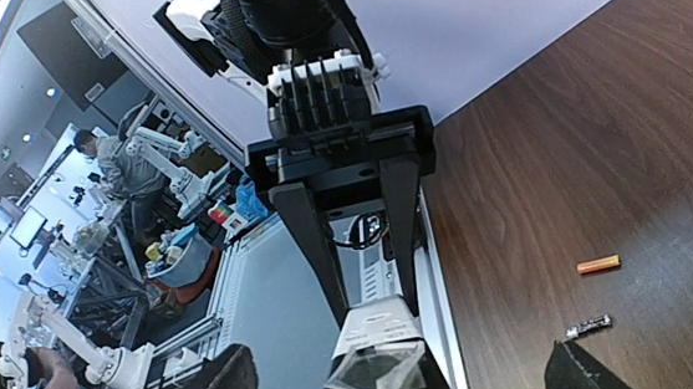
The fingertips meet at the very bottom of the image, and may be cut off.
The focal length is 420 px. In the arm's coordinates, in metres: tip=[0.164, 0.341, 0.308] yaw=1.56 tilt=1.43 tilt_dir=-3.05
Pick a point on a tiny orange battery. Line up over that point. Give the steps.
Tiny orange battery: at (609, 262)
Going straight down, the gripper lands at: (402, 371)
Gap right in the picture ≈ 0.043 m
Gap up in the picture ≈ 0.193 m
Picture right, in the arm's axes = (cos(yaw), sin(yaw)) = (cos(1.56), sin(1.56)) = (0.011, 1.000)
Picture up, in the arm's axes = (-sin(yaw), cos(yaw)) = (-1.000, 0.011)
Move = gap right × picture right + gap up × picture up = 0.043 × (0.011, 1.000) + 0.193 × (-1.000, 0.011) = (-0.193, 0.045) m
Target = tip + move = (0.164, 0.341) + (-0.193, 0.045) = (-0.029, 0.386) m
Distance to move = √((-0.193)² + 0.045²) = 0.198 m
Already lined up (within 0.02 m)? 0.198 ≥ 0.02, so no
